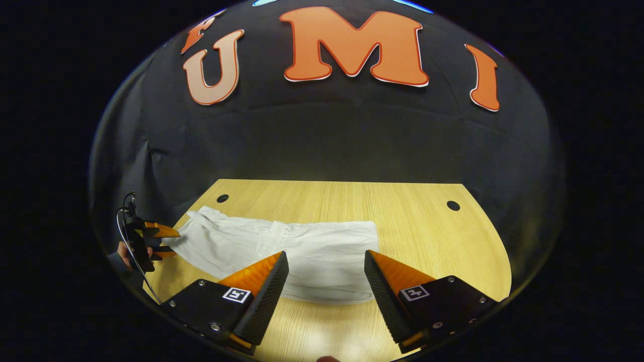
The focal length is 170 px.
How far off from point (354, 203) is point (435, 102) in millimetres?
419

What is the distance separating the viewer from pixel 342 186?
1.846 ft

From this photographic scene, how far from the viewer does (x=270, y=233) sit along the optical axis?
35.5cm

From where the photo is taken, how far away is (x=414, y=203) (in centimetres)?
45.3

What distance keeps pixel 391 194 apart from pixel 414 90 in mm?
374

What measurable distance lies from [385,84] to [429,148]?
0.260 m

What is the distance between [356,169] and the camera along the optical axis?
1.745 feet

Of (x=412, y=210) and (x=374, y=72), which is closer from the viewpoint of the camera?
(x=374, y=72)

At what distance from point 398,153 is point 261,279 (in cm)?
49.3

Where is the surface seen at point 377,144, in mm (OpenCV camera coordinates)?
(160, -136, 445)

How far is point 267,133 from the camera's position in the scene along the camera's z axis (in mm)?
468

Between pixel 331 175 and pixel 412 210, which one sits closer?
pixel 412 210

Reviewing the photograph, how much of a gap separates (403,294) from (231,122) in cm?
61.0

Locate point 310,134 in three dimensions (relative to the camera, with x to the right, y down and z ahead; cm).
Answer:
(-3.7, -16.8, 45.7)

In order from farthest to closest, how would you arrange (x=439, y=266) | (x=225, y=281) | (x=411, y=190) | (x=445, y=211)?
(x=411, y=190) → (x=445, y=211) → (x=439, y=266) → (x=225, y=281)

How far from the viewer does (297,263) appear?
0.292 metres

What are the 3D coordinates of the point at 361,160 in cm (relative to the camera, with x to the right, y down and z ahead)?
(12.3, -8.8, 50.0)

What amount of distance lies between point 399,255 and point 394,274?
0.907 ft

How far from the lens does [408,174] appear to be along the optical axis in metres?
0.506

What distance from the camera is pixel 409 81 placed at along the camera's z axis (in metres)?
0.275

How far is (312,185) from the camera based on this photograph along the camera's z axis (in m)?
0.586

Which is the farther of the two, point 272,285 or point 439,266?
point 439,266

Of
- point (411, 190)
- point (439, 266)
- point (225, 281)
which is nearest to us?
point (225, 281)
